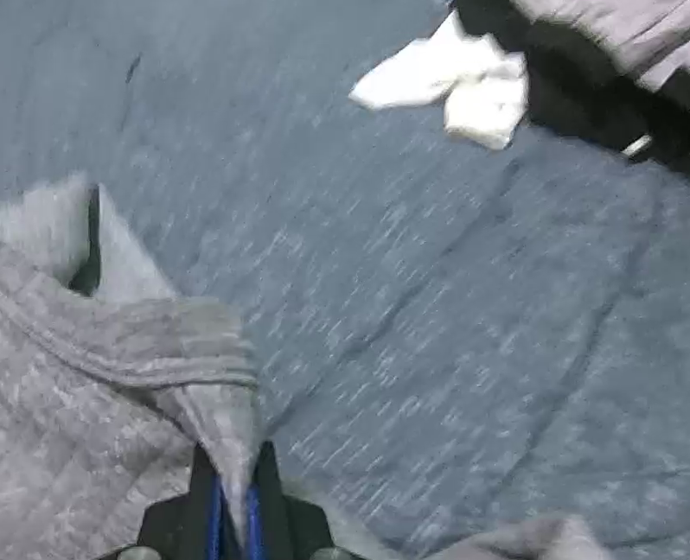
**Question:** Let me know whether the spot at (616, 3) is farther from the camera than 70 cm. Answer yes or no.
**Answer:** No

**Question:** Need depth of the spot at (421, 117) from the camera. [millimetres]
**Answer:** About 431 mm

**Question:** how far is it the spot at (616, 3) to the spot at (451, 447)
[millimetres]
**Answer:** About 400 mm

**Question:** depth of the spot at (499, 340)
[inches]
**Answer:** About 11.9 in

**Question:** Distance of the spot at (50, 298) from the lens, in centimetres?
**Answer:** About 12.0 cm

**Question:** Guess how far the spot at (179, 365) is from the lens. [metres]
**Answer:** About 0.108 m

